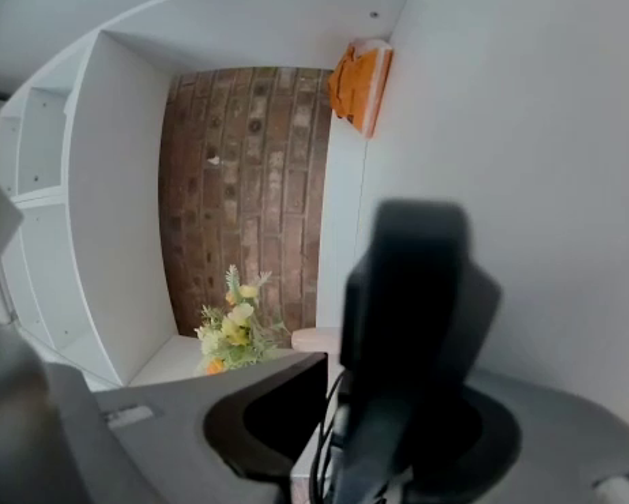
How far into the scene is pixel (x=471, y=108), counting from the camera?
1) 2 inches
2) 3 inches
2)
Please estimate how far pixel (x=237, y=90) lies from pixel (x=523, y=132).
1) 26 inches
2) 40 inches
1)
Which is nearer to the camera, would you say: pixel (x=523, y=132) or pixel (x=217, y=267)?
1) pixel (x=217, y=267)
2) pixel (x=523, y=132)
2)
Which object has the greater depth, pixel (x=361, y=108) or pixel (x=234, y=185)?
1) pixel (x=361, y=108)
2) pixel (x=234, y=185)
2)
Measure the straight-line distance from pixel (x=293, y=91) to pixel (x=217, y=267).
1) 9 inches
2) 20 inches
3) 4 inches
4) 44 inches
2)
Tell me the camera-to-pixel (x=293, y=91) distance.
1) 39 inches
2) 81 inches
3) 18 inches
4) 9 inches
3)
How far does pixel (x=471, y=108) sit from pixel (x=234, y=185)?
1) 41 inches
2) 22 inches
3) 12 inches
2)
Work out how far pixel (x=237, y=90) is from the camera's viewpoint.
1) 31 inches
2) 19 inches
2)
